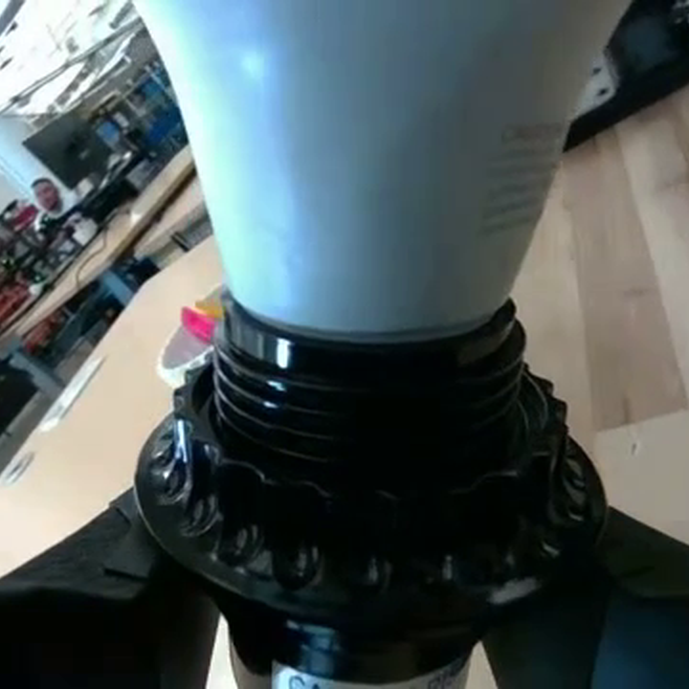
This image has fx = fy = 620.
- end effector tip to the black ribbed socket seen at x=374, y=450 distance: 4 cm
